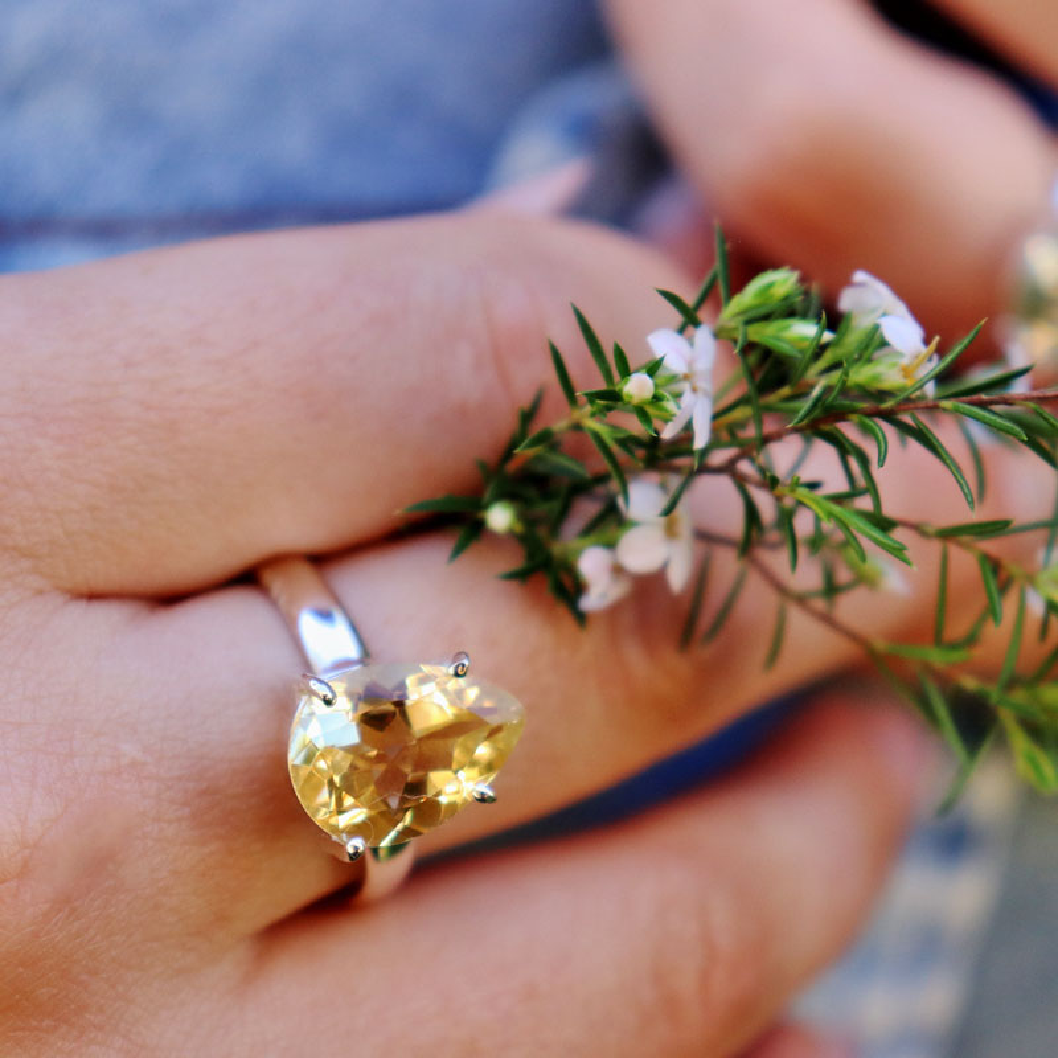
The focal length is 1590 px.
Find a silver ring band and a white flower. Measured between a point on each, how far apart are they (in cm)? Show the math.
Silver ring band: at (328, 661), depth ≈ 8.9 cm
White flower: at (892, 327), depth ≈ 7.6 cm
Gap across the image ≈ 3.3 cm
Depth gap = 8.9 - 7.6 = 1.3 cm
Total distance = sqrt(gap across the image^2 + depth gap^2) = sqrt(3.3^2 + 1.3^2) = 3.5 cm
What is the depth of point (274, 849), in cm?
9.0
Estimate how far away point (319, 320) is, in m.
0.092
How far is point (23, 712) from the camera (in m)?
0.085
